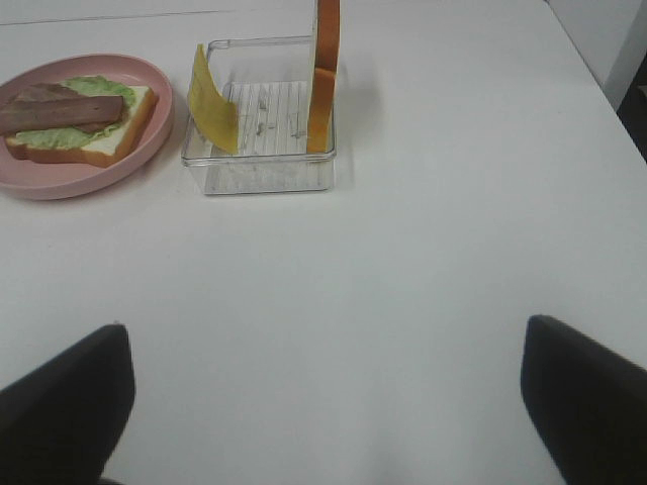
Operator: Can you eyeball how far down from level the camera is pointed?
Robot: about 52 deg
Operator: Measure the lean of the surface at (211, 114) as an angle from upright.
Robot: about 19 deg
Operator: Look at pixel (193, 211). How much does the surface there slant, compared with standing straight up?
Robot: about 90 deg
